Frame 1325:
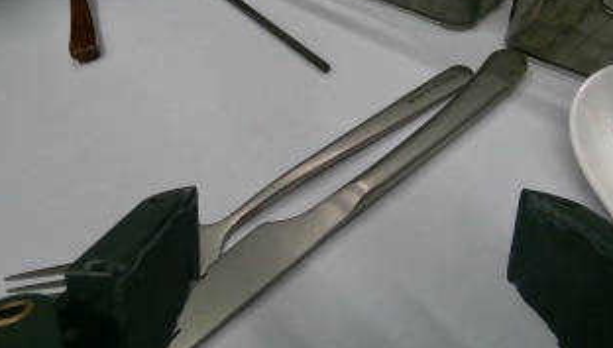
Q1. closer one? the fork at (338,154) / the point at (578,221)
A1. the point at (578,221)

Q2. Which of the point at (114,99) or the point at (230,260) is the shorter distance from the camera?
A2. the point at (230,260)

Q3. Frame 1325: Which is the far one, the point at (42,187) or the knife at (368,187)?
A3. the point at (42,187)

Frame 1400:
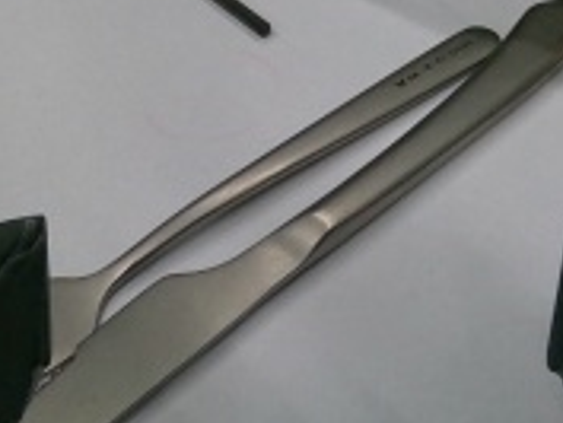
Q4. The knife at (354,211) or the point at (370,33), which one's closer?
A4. the knife at (354,211)

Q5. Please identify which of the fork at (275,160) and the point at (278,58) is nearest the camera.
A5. the fork at (275,160)

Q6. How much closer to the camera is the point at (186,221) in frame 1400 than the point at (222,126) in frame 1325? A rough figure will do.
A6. 0.03 m

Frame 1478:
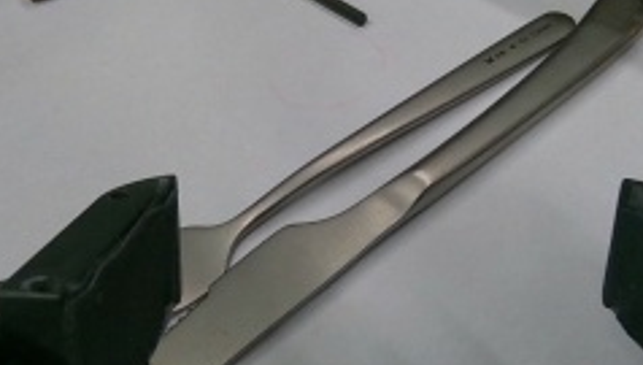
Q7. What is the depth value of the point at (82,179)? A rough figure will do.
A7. 0.18 m

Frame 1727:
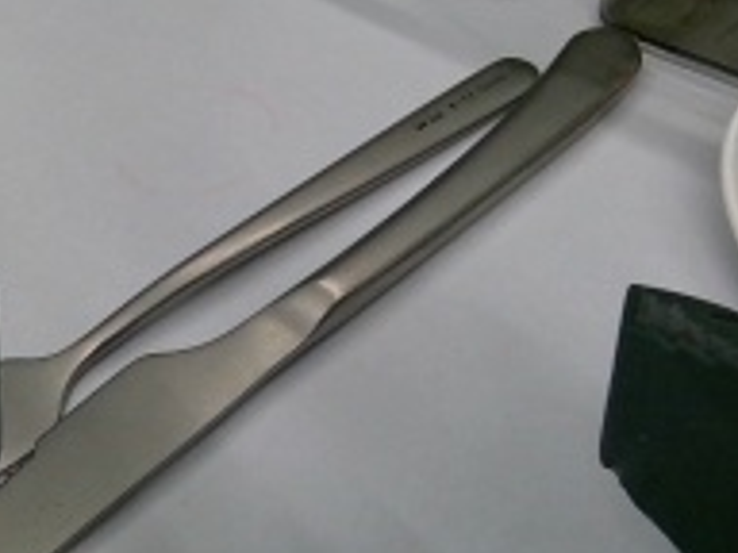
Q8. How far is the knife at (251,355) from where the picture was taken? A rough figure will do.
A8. 0.15 m

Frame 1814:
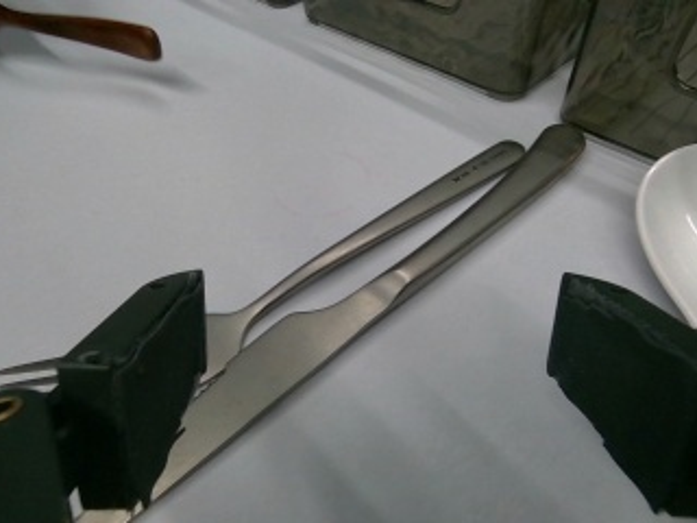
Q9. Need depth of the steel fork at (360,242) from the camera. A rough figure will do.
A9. 0.17 m

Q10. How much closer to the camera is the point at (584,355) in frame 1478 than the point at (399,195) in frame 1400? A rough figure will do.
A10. 0.04 m

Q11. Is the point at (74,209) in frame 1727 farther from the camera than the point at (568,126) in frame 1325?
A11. yes

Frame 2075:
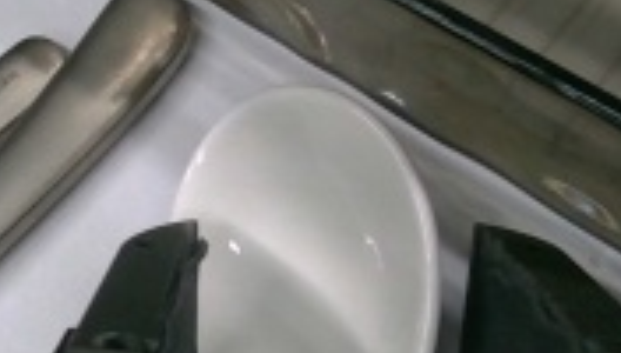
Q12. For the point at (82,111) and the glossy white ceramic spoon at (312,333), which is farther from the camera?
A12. the point at (82,111)

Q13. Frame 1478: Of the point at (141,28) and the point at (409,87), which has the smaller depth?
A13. the point at (409,87)

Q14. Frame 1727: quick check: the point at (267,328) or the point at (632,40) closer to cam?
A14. the point at (267,328)

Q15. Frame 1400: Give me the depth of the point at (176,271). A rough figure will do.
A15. 0.16 m

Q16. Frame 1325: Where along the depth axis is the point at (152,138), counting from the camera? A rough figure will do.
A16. 0.20 m

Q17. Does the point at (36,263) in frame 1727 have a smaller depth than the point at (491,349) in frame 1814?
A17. no

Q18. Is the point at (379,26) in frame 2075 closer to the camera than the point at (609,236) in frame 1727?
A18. yes

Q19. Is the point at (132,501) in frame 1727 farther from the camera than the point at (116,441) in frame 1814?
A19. yes

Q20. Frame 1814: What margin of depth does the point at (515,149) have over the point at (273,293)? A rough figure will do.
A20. 0.04 m

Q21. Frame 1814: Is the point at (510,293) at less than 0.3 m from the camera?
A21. yes

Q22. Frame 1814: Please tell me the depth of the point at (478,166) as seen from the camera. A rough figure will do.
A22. 0.19 m

